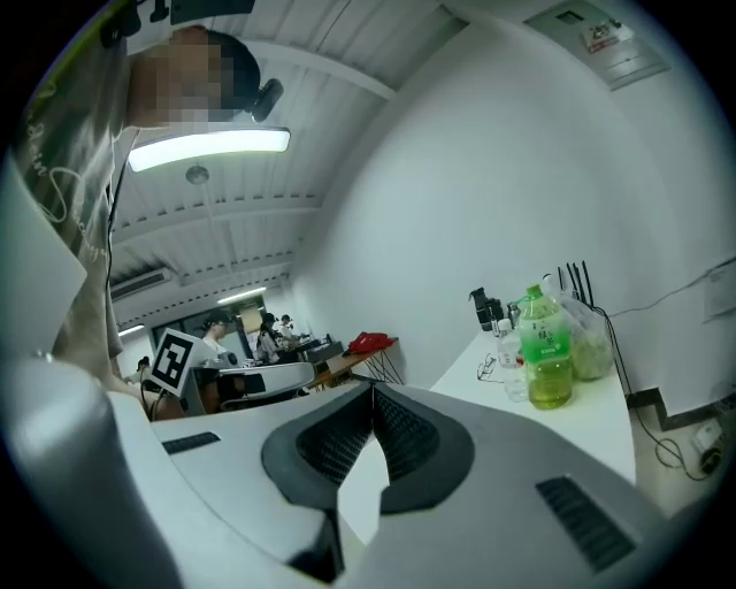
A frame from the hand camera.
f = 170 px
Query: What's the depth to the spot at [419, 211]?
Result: Somewhere near 121.8 centimeters.
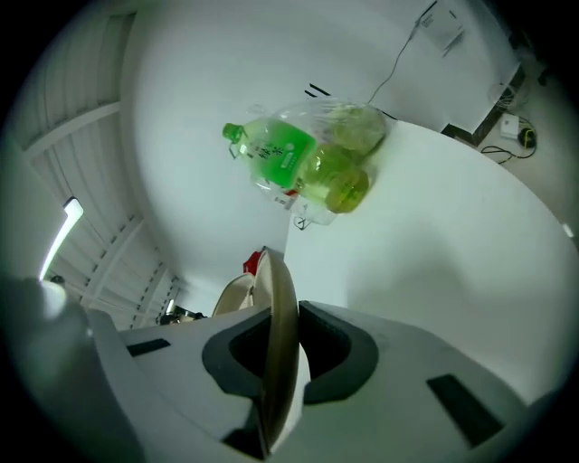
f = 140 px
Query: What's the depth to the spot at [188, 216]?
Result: Somewhere near 146.3 centimeters.
